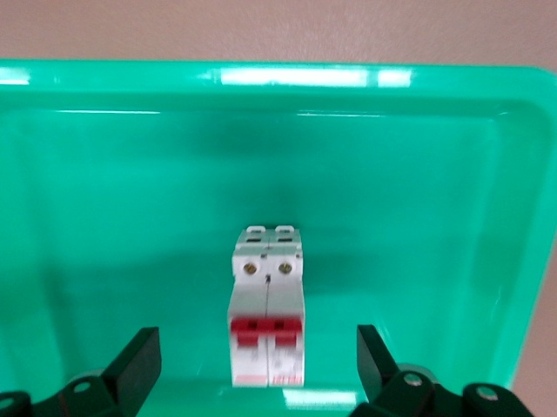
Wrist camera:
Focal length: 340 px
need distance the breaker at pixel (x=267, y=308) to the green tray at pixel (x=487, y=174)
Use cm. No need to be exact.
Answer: 15 cm.
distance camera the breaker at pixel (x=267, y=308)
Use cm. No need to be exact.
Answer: 16 cm.
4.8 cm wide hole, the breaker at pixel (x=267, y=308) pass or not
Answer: Yes.
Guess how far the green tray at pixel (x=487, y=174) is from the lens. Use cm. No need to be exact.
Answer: 20 cm.
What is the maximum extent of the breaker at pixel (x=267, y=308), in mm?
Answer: 83 mm.
